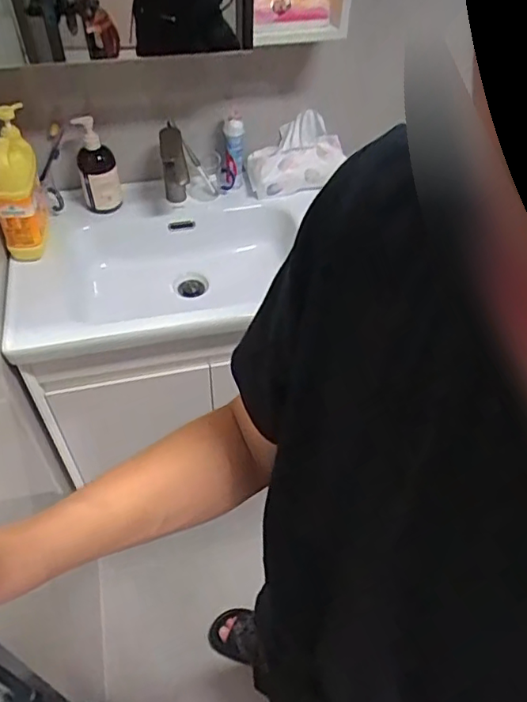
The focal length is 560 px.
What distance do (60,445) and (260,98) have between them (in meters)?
0.88

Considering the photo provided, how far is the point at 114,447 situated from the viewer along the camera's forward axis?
131.9 centimetres

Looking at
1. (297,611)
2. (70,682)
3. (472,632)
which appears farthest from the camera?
(70,682)

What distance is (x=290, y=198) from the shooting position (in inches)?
50.23

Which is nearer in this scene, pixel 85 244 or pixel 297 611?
pixel 297 611

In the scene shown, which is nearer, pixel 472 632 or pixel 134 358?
pixel 472 632

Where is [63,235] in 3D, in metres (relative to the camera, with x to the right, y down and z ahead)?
(-0.399, -0.230, 1.125)

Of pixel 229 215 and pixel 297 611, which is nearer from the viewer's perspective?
pixel 297 611

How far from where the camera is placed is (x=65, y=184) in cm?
120.1

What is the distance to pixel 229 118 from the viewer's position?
1159 mm

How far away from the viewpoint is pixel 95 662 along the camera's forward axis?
134.1cm

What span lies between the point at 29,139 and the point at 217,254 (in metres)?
0.43

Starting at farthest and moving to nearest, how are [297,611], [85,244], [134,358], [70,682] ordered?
[70,682] > [85,244] > [134,358] > [297,611]

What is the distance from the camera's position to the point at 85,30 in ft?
8.03

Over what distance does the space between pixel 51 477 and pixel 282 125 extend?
0.98 meters

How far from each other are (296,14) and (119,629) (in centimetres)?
139.2

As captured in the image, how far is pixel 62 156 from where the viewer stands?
1.14m

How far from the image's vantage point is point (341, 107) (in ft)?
4.08

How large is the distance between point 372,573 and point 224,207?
100.7 cm

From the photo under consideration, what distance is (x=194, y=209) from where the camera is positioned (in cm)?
124.5

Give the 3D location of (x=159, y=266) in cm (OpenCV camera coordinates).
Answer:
(-22.7, -18.5, 122.8)

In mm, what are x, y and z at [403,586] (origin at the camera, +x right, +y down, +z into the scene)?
(95, 159, 381)

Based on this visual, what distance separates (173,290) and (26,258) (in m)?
0.30
